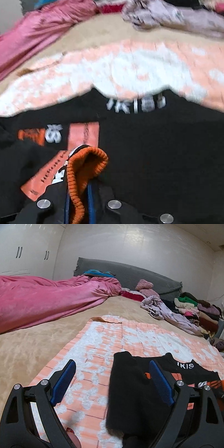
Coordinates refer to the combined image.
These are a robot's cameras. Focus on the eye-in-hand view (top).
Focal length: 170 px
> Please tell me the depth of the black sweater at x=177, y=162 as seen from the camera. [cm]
18.1 centimeters
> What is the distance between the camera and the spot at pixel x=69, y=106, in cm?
27.4 centimeters
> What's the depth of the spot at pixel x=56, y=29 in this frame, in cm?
89.4 centimeters
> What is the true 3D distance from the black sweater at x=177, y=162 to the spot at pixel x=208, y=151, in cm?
4.5 centimeters
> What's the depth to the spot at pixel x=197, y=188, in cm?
15.3 centimeters
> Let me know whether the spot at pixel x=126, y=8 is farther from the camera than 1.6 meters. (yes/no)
no
